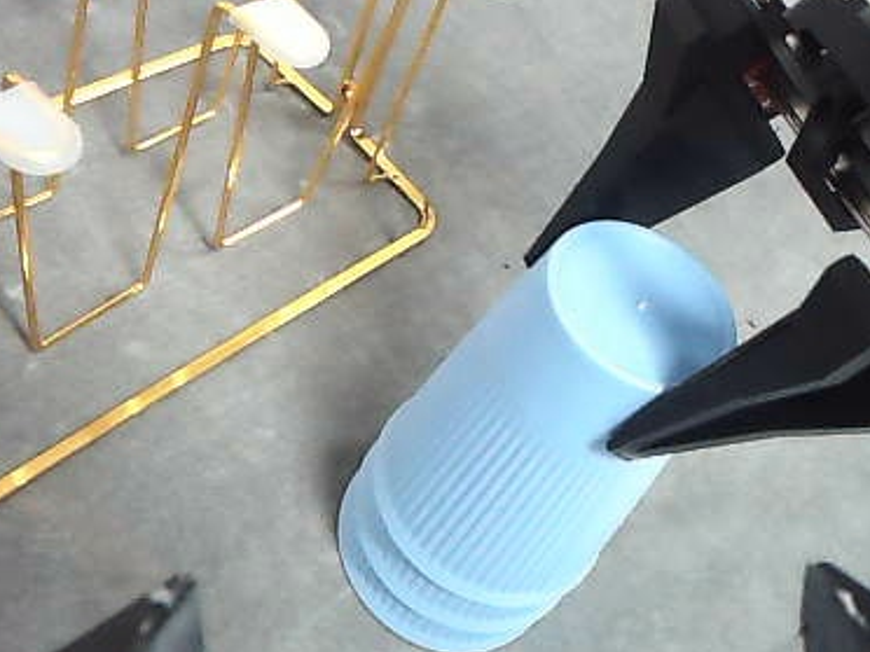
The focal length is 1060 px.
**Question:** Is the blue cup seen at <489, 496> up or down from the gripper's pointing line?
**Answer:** down

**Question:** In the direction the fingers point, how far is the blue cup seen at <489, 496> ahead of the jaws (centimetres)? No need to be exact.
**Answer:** about 16 cm

